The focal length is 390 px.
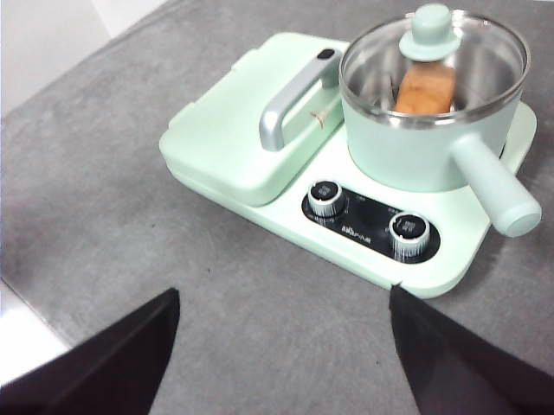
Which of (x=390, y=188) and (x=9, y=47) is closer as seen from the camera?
(x=390, y=188)

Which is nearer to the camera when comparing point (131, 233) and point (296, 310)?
point (296, 310)

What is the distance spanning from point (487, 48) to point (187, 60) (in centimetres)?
54.6

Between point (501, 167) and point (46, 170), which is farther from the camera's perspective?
point (46, 170)

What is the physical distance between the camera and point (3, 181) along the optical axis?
2.037 ft

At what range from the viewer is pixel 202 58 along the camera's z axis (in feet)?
2.406

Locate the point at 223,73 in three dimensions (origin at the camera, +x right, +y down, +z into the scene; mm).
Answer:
(-105, -233, 686)

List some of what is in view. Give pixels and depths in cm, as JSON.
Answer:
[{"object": "small steamer", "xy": [407, 151], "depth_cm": 33.4}]

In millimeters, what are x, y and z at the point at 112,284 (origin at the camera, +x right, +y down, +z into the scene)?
(-196, 91, 450)

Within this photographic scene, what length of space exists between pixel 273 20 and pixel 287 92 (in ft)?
1.476

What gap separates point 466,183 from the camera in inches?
14.20

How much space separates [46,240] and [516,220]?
0.534 meters

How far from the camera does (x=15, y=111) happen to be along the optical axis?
0.758 metres

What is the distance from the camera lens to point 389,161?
355mm

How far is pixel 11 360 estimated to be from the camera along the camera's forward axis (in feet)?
1.359

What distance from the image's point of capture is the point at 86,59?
83.3 centimetres

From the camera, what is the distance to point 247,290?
1.344ft

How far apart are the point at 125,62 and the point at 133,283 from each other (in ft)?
1.733
